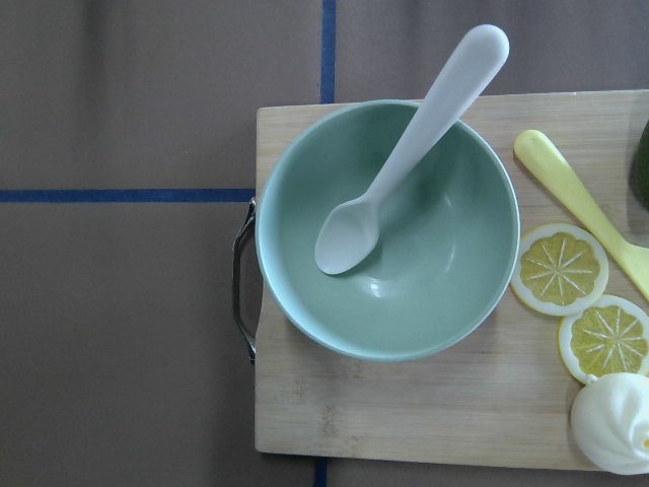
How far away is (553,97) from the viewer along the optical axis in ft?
1.003

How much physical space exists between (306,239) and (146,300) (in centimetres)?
14.6

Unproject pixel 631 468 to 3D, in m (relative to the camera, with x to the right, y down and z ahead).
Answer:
(0.175, 0.130, 0.267)

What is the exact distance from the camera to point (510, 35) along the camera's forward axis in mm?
322

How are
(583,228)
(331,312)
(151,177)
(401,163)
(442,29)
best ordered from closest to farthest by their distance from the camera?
(401,163)
(331,312)
(583,228)
(442,29)
(151,177)

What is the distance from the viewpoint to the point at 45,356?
1.193 ft

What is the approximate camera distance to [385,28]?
0.334 metres

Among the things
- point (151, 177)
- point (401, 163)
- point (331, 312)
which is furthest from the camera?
point (151, 177)

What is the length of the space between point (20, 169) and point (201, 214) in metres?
0.156

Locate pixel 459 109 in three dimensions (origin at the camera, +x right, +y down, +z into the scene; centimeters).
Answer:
(6.5, -6.5, 22.9)

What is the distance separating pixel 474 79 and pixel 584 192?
132 millimetres

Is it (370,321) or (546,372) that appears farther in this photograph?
(546,372)

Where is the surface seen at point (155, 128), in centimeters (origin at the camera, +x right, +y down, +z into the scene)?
(-12.9, -8.6, 35.6)

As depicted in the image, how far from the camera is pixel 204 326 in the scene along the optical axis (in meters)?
0.346

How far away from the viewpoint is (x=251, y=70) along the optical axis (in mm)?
347

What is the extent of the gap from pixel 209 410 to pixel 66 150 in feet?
0.750

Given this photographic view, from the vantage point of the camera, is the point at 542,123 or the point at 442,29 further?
the point at 442,29

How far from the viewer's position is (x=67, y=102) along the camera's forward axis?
36.7cm

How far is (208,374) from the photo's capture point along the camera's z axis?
34.4 centimetres

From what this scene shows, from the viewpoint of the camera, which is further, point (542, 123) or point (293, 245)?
point (542, 123)

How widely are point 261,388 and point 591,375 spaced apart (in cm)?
21.3

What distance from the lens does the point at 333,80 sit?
0.338 meters

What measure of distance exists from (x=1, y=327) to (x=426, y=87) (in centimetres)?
37.4
